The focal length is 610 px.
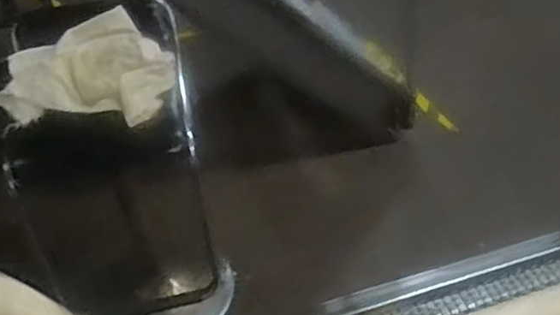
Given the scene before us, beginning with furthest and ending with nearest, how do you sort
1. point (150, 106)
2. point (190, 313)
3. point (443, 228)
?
1. point (443, 228)
2. point (190, 313)
3. point (150, 106)

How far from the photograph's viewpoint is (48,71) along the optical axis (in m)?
1.243

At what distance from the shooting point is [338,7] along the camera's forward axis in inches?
97.29

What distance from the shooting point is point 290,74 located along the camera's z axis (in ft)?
5.777

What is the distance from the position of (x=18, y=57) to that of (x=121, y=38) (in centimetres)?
21.0

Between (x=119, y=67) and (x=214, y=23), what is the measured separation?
0.530 m

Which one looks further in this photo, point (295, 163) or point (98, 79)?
point (295, 163)

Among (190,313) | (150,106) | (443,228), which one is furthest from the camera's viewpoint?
(443,228)

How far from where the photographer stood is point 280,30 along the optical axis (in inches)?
65.67

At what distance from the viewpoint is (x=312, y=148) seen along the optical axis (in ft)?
6.038

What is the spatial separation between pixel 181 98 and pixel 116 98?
13.7cm

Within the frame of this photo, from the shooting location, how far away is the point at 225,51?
5.732 ft

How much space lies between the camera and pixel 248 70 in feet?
5.845

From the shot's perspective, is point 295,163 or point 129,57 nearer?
point 129,57

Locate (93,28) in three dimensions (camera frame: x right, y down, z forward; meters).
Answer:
(-0.389, -0.272, 1.309)

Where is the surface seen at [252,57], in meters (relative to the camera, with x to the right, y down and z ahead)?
(-0.077, -0.285, 1.742)

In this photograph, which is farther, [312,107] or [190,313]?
[312,107]

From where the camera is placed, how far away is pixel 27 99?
120.7cm

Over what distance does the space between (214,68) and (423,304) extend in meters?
1.244

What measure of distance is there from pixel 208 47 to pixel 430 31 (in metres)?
0.903

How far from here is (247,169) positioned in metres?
1.878

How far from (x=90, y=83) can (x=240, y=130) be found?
695mm

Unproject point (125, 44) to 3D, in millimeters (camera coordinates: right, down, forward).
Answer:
(-313, -230, 1266)
